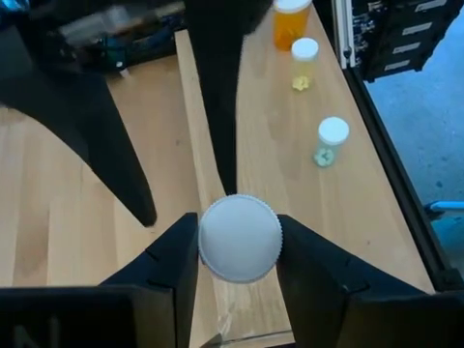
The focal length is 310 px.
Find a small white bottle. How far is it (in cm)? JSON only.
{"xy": [334, 126], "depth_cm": 28.7}
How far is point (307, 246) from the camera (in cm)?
8.0
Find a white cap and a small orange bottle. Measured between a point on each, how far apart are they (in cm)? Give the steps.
White cap: at (240, 230), depth ≈ 9.8 cm
Small orange bottle: at (289, 24), depth ≈ 37.2 cm
Gap across the image ≈ 21.6 cm
Depth gap = 37.2 - 9.8 = 27.4 cm
Total distance = sqrt(gap across the image^2 + depth gap^2) = sqrt(21.6^2 + 27.4^2) = 34.9 cm
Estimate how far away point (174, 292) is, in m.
0.063
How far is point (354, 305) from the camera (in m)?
0.058
